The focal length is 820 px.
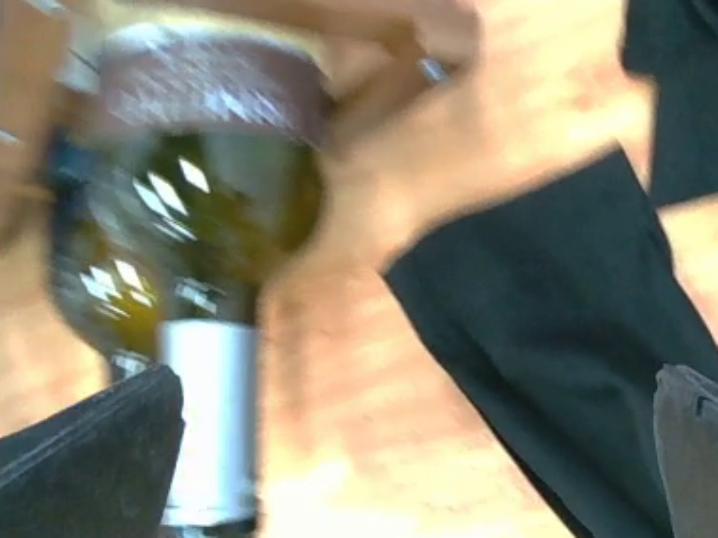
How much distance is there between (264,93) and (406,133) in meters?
0.18

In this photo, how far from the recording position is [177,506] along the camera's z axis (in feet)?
0.77

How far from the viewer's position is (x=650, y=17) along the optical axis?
0.37m

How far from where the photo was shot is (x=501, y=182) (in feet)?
1.29

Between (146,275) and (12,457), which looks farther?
(146,275)

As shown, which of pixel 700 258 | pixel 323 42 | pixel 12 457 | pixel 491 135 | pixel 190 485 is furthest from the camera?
pixel 491 135

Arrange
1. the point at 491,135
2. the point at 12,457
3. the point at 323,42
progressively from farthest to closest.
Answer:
the point at 491,135, the point at 323,42, the point at 12,457

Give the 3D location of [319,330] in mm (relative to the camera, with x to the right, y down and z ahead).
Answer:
(-18, 31, 412)

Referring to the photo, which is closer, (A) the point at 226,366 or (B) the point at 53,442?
(B) the point at 53,442

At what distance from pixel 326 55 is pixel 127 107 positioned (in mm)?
63

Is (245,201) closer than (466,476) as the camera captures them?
Yes

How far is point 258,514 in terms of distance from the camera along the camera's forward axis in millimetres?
245

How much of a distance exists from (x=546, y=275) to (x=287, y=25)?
182mm

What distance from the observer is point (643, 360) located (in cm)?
33.3

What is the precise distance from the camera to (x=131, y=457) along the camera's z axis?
12.8 cm

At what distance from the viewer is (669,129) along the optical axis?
35.3 cm

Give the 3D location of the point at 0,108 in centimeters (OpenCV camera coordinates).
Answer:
(-10.8, -4.9, 26.1)

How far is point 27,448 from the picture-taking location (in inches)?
4.17

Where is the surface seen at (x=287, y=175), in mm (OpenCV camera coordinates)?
(-21, -28, 248)

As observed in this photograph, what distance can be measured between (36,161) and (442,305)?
0.18m

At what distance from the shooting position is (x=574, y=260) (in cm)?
36.3

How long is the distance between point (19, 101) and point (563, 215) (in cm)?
22.8

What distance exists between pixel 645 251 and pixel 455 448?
0.415 feet
